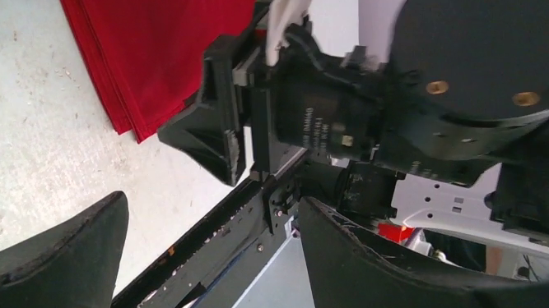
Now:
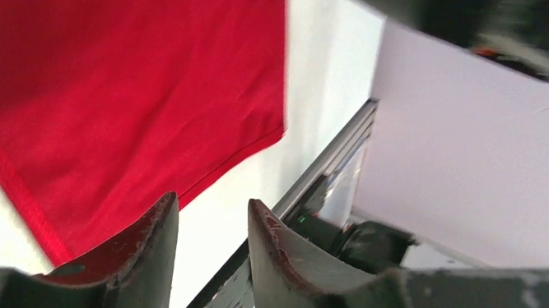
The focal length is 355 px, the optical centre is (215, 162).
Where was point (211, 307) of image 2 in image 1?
[229, 229]
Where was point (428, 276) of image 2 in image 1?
on the gripper
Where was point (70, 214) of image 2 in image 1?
[108, 54]
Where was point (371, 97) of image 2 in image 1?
hidden
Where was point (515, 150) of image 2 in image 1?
hidden
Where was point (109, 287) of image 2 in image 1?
on the gripper
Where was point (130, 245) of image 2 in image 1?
on the gripper
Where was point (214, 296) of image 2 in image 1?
[231, 217]
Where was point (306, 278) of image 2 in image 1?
on the gripper
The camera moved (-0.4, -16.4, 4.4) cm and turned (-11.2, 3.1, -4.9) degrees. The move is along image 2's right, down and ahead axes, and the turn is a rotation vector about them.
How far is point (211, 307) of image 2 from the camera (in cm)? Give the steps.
Same point in image 1: (229, 229)
Lens distortion: small
Without the rotation = (229, 229) rotated by (11.2, -3.1, 4.9) degrees = (207, 159)
Disparity in y = 159 − 307 = -148 px
Pixels from centre = 159 − 162 = -3 px
Depth = (focal length × move down − pixels from centre × move ahead) ÷ disparity = (355 × (-16.4) − (-3) × 4.4) ÷ (-148) = (-5822 − (-13.2)) ÷ (-148) = -5808.8 ÷ (-148) = 39.2 cm
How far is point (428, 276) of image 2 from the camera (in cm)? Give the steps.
Same point in image 1: it moves with the camera, so can't triangulate
Depth ≈ 3.4 cm
